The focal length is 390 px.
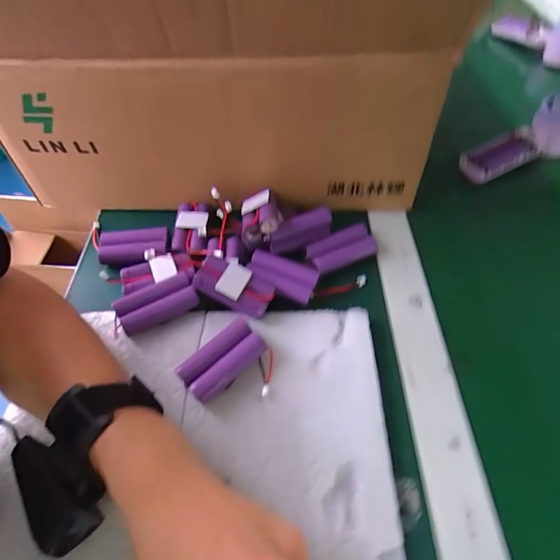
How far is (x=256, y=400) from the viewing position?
0.957 ft

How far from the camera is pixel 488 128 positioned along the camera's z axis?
778 millimetres

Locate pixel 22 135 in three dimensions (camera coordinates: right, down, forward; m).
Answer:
(-0.235, -0.132, 0.352)

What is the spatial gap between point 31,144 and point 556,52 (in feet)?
2.67

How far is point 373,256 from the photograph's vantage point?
0.38 metres

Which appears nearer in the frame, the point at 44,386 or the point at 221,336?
the point at 44,386

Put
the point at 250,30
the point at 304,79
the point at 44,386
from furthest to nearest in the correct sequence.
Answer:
the point at 250,30
the point at 304,79
the point at 44,386

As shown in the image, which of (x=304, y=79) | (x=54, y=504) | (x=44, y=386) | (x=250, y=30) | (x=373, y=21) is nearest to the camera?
(x=54, y=504)

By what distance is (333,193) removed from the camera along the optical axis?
40.9 cm

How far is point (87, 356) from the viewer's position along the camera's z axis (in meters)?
0.27

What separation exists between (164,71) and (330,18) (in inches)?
6.61

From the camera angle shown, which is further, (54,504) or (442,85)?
(442,85)

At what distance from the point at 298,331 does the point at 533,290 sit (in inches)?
14.02

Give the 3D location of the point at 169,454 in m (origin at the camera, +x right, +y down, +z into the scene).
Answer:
(-0.061, 0.096, 0.213)

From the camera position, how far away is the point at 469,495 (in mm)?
262

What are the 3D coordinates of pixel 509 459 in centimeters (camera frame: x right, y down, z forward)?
(30.8, 24.1, 51.9)

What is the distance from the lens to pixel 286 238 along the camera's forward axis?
38.2 centimetres

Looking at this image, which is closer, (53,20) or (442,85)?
(53,20)

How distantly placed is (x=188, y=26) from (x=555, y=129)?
0.44 m

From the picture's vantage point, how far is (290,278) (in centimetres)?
35.3

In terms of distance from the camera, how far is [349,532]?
0.793ft

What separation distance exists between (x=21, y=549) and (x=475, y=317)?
0.52 m

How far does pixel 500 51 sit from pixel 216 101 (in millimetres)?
636
